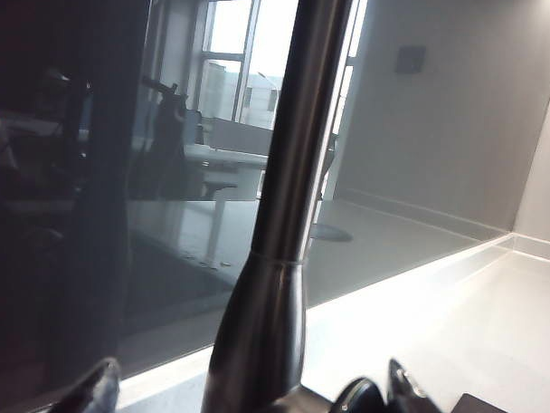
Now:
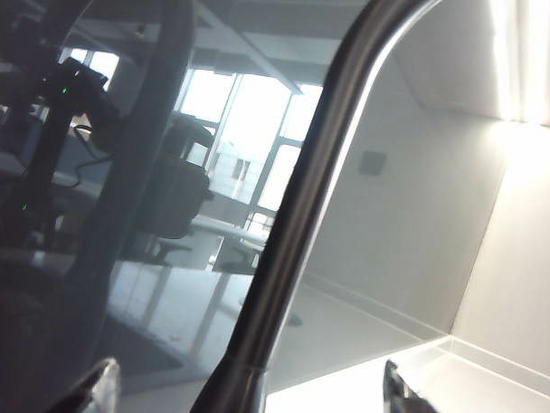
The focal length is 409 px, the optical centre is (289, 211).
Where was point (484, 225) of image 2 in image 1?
[542, 112]
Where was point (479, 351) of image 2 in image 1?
[545, 246]
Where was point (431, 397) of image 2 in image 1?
[495, 294]
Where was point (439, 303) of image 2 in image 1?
[496, 201]
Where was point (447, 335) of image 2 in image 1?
[508, 233]
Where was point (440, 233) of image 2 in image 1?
[492, 123]
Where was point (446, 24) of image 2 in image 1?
out of view
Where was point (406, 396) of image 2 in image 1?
on the gripper
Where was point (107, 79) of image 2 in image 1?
out of view
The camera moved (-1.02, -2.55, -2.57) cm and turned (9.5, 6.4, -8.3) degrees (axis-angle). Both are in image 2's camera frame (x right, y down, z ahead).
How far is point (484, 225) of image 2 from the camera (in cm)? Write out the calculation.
Match in image 1: (542, 112)
Lens distortion: small
Corrected for the turn = (542, 112) rotated by (-9.5, -6.4, 8.3) degrees = (485, 216)
Shift in y = 216 - 225 = -9 px, too small to triangulate
Depth by eye ≈ 115.2 cm
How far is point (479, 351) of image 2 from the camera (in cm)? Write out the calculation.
Match in image 1: (545, 246)
Lens distortion: small
Corrected for the turn = (545, 246) rotated by (-9.5, -6.4, 8.3) degrees = (481, 344)
Shift in y = 344 - 351 = -7 px, too small to triangulate
Depth by eye ≈ 111.1 cm
